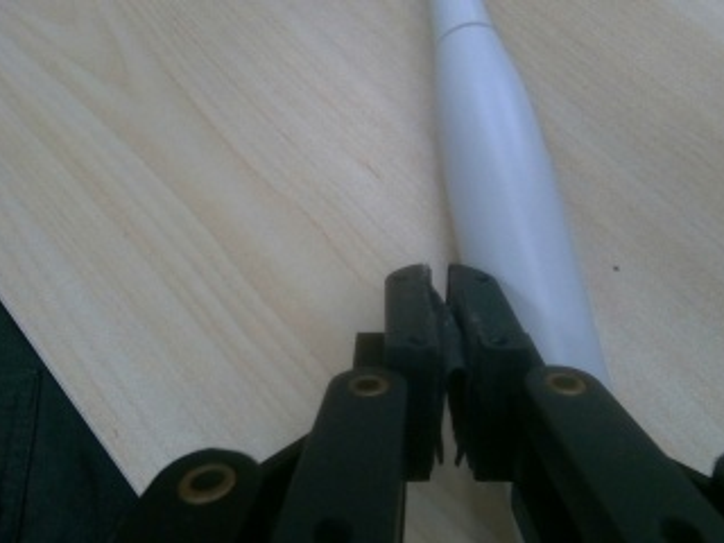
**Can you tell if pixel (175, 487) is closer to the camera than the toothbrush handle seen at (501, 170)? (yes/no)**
Yes

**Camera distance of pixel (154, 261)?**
About 13.6 cm

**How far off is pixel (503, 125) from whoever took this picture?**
About 11.9 cm

